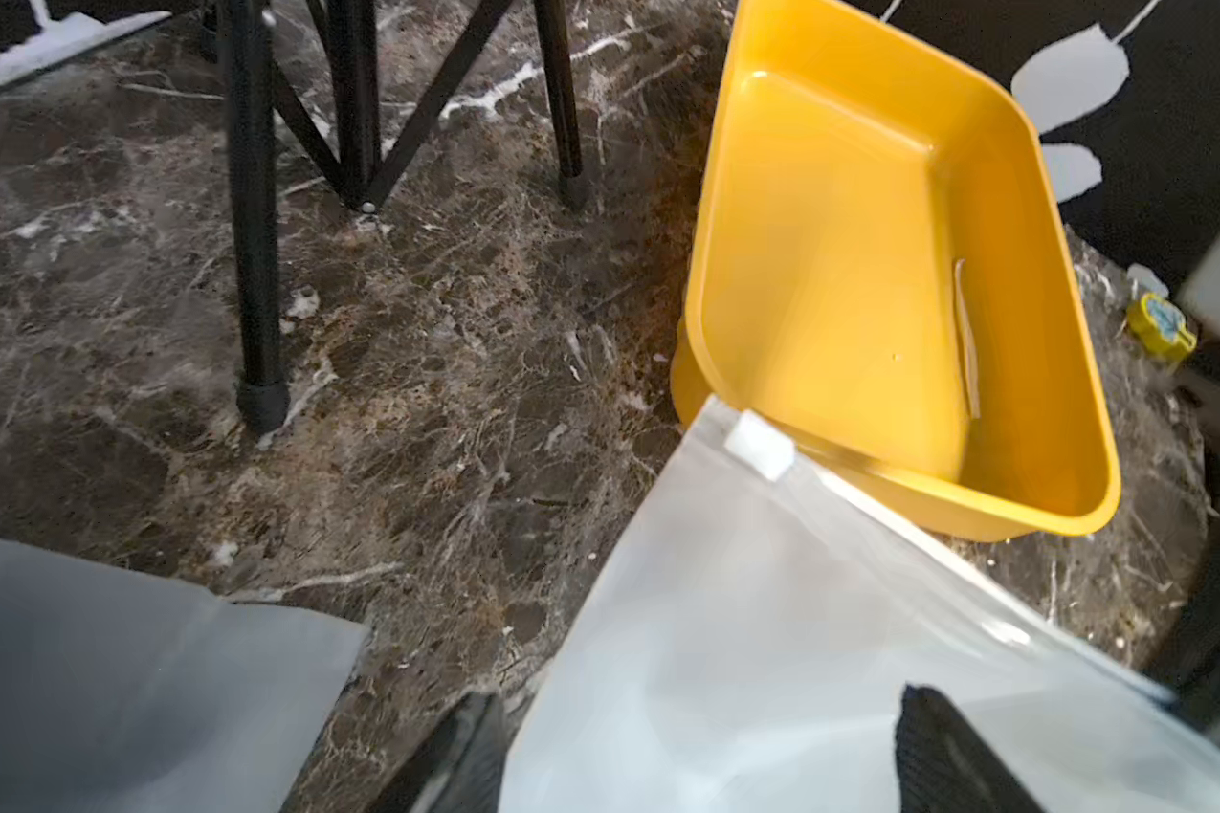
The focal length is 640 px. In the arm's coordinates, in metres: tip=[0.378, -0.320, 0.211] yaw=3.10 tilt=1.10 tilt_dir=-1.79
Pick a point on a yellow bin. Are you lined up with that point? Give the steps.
Yellow bin: pixel (881, 318)
Where the gripper would land, going straight down: (529, 781)
Gap right in the picture ~ 0.203 m
Gap up in the picture ~ 0.255 m
Picture right, in the arm's axes = (cos(yaw), sin(yaw)) = (cos(3.10), sin(3.10)) = (-0.999, 0.042)
Picture up, in the arm's axes = (-sin(yaw), cos(yaw)) = (-0.042, -0.999)
Move = gap right * picture right + gap up * picture up = 0.203 * (-0.999, 0.042) + 0.255 * (-0.042, -0.999) = (-0.214, -0.246) m
New position = tip + move = (0.378, -0.320) + (-0.214, -0.246) = (0.164, -0.566) m
Length of the move = sqrt((-0.214)**2 + (-0.246)**2) = 0.326 m
Lined up (within 0.02 m)? 0.326 >= 0.02, so no
